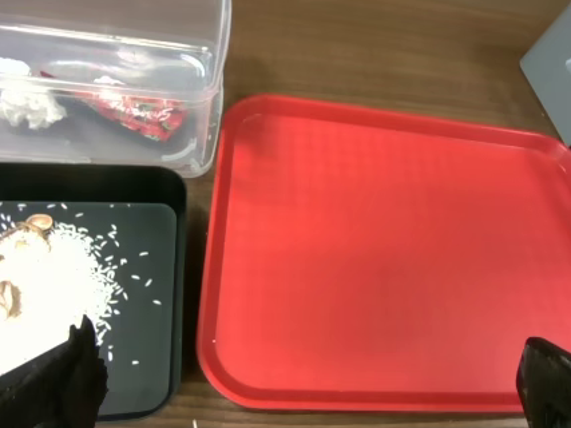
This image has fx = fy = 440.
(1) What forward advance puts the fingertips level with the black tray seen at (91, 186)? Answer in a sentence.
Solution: The forward offset of the black tray from the gripper's fingertips along the gripper's axis is 9.9 inches.
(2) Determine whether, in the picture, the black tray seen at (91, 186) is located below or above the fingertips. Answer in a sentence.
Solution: The black tray seen at (91, 186) appears above the fingertips in the picture.
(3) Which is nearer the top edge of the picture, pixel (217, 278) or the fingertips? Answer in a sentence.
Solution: Pixel (217, 278) is nearer the top of the picture than the fingertips.
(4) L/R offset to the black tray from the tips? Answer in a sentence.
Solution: The arm's lateral step to align the jaws with the black tray is 7.0 inches to the left.
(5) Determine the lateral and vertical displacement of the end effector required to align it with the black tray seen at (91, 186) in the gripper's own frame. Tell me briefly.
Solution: It's 7.0 inches to the left and 2.7 inches down.
